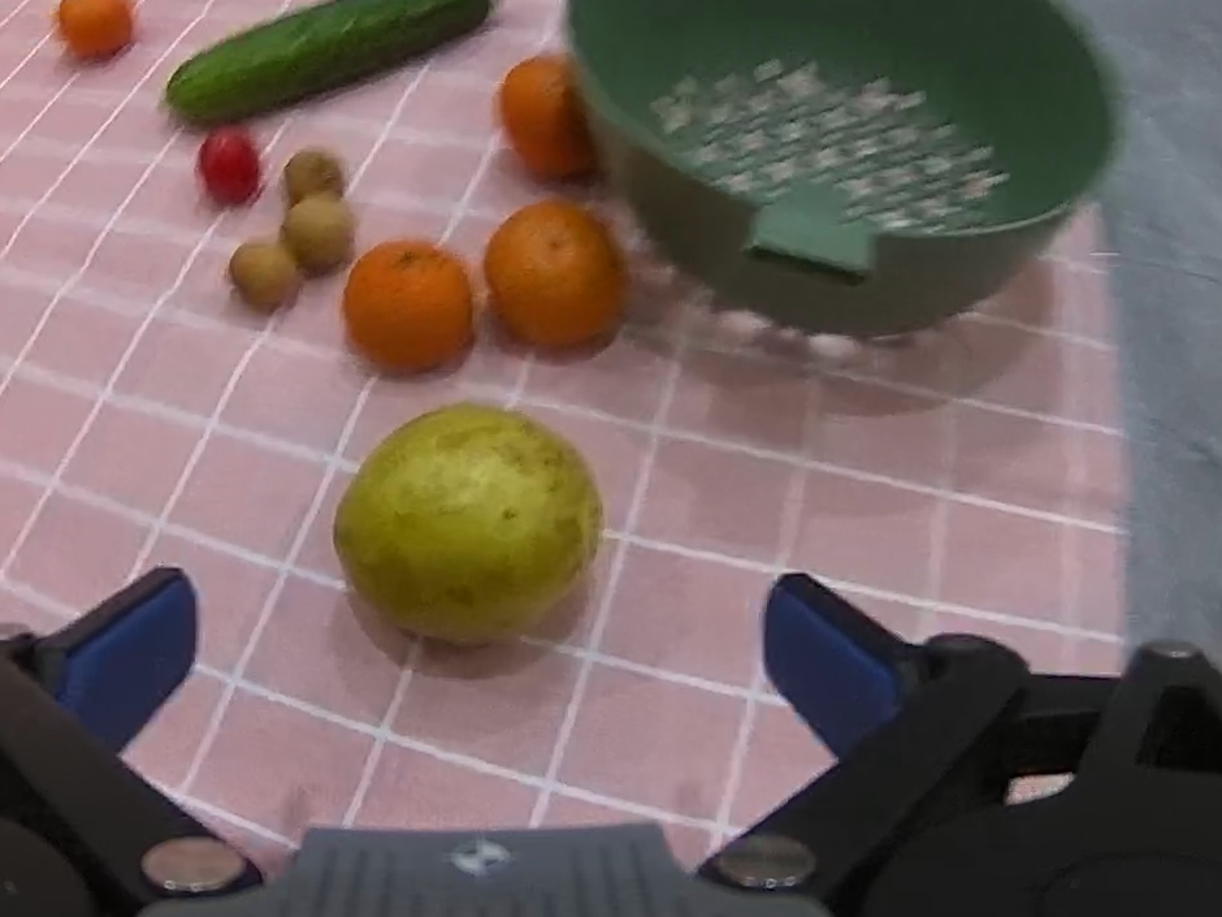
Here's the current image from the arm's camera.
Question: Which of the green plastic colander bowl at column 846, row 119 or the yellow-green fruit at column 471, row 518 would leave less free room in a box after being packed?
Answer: The green plastic colander bowl.

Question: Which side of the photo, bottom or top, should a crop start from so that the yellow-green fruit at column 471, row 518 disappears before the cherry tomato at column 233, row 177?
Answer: Bottom.

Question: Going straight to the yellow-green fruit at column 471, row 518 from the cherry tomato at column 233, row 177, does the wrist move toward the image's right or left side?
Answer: Right.

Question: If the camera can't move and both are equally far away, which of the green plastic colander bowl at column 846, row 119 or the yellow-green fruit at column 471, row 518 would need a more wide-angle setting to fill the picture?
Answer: The green plastic colander bowl.

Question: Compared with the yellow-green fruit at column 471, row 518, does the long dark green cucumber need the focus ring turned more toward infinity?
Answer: Yes.

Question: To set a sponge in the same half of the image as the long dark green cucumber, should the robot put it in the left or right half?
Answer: Left.

